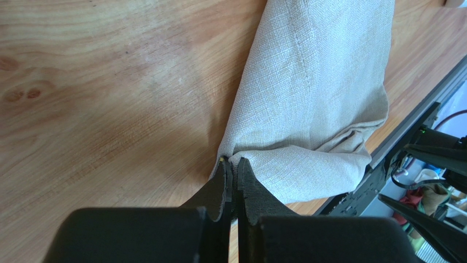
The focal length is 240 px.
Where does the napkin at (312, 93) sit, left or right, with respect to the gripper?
Right.
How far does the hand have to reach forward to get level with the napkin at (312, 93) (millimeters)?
Roughly 58 millimeters.
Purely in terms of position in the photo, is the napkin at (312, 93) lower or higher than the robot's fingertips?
Higher.
